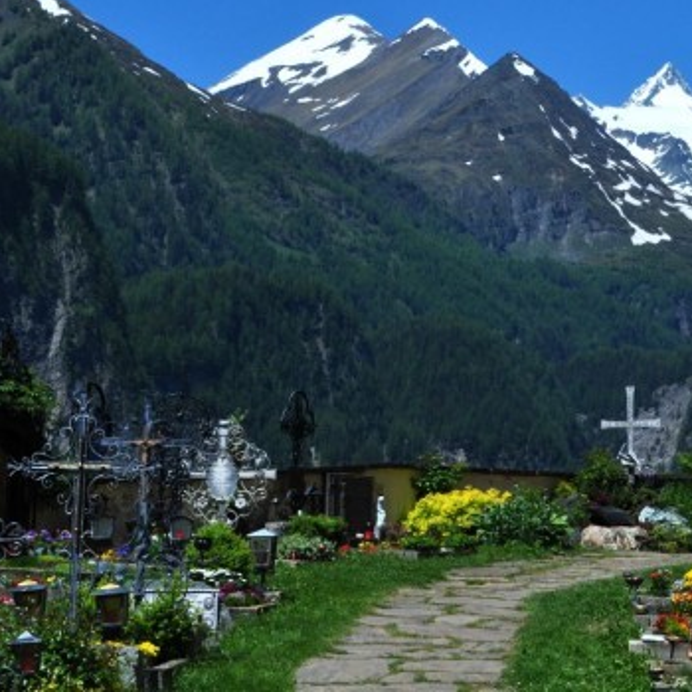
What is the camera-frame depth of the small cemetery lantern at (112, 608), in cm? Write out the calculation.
Edges: (112, 584), (112, 638)
Actual size across the view ≈ 37.4 cm
Size in the image = 638 − 584 = 54 px
Focal length ≈ 2120 px
Depth = focal length × actual size / size in the image = 2120 × 37.4 / 54 = 1468.3 cm
